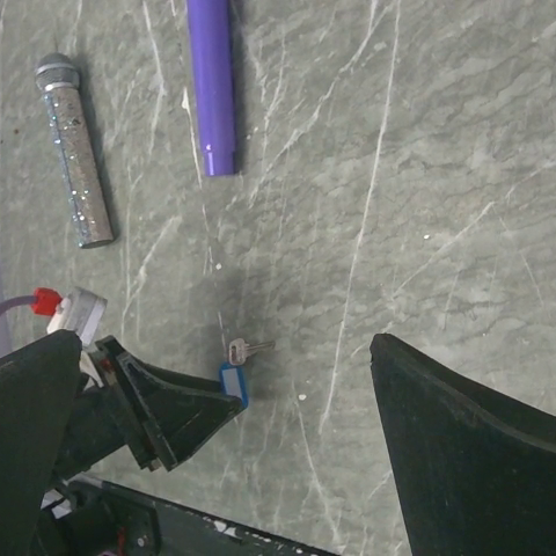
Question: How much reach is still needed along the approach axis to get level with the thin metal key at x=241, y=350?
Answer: The thin metal key at x=241, y=350: 16.6 centimeters.

